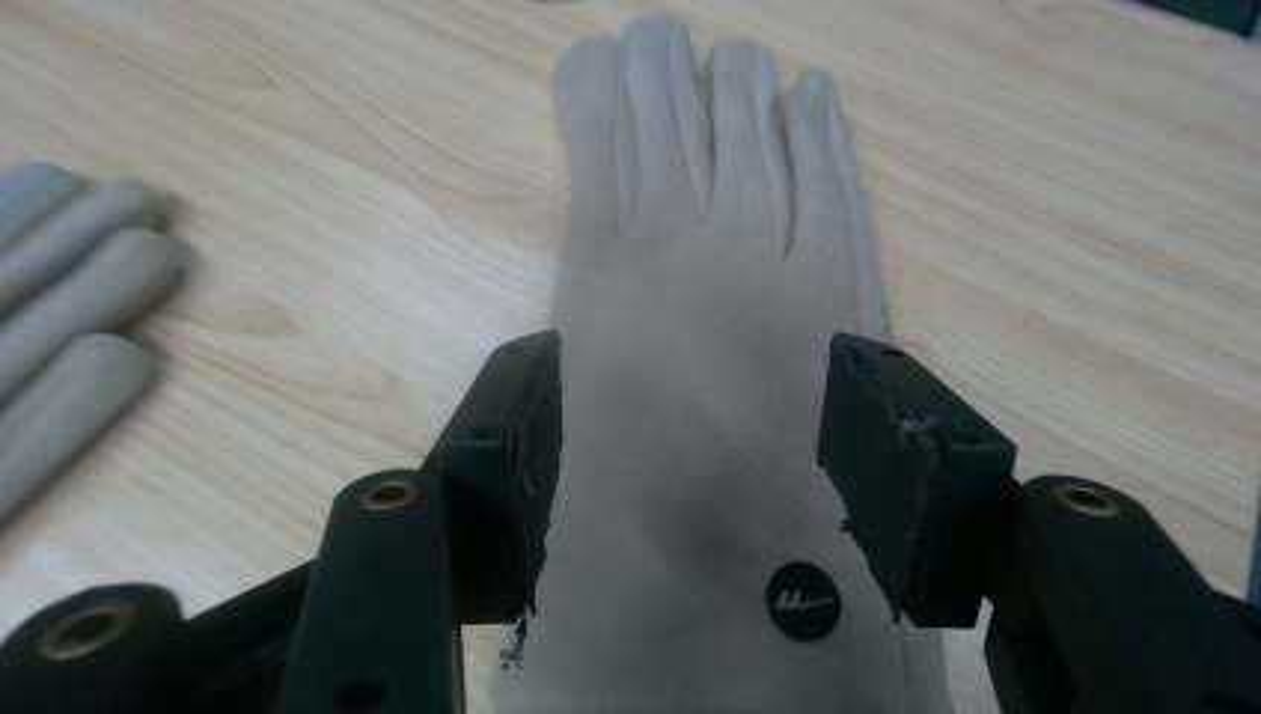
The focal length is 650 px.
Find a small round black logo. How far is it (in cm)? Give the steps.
Position in the image: (804, 596)
Endpoints: (804, 563), (804, 641)
Size in the image = 641 − 563 = 78 px
Real size ≈ 1.4 cm
Distance from the camera = focal length × real size ÷ size in the image = 650 × 1.4 ÷ 78 = 11.7 cm
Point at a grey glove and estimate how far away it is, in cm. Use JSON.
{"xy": [721, 269], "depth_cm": 16.5}
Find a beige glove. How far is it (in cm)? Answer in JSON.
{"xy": [90, 266], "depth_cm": 15.9}
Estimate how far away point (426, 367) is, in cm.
16.3
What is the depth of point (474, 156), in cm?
19.5
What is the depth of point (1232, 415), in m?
0.161
